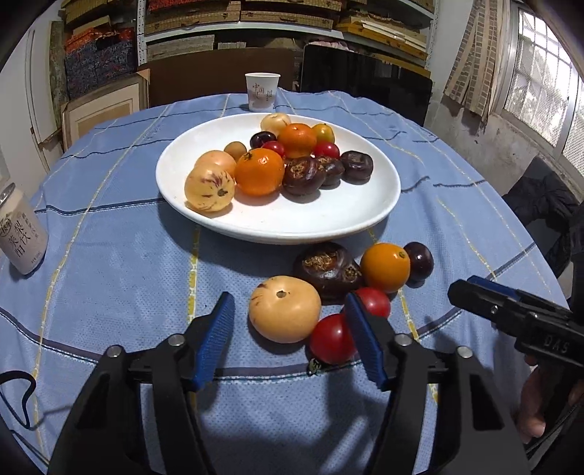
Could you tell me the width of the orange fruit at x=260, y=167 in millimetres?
42 millimetres

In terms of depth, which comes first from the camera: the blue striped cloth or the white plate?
the blue striped cloth

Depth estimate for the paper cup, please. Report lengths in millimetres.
365 millimetres

